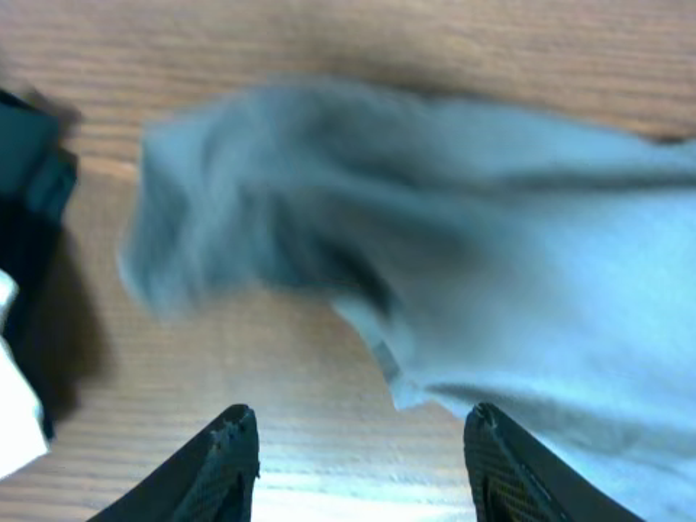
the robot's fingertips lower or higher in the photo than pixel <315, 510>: higher
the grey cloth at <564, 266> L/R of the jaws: right
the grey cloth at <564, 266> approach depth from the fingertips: 16.7 cm
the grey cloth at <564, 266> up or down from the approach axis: down
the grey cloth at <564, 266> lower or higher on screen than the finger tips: higher
